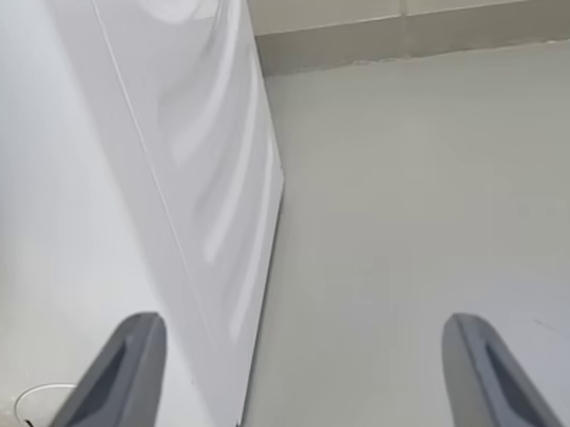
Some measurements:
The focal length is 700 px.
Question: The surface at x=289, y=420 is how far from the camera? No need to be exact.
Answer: I'd say 24in.

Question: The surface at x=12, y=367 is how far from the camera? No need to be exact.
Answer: I'd say 20in.

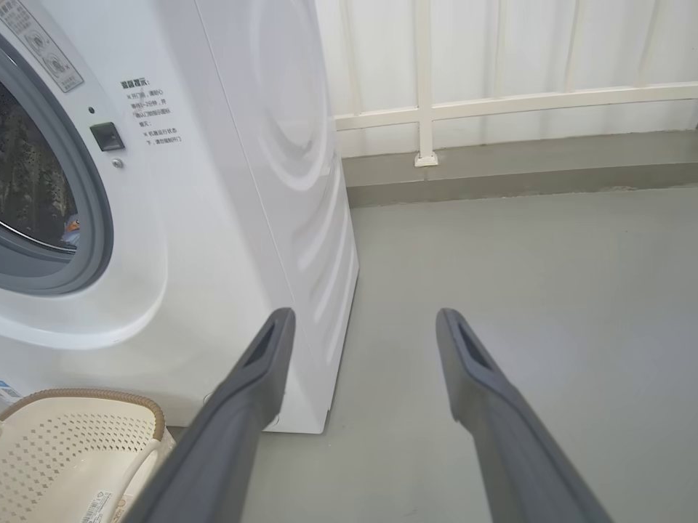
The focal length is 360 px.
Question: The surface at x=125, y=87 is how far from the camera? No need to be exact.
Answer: I'd say 10in.

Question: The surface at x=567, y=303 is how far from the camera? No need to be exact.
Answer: I'd say 26in.

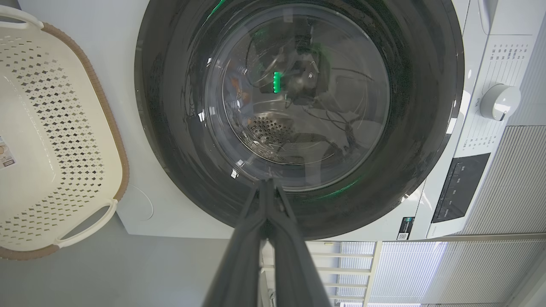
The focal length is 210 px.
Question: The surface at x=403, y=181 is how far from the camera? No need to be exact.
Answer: I'd say 13in.

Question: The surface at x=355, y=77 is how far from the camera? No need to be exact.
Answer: I'd say 12in.

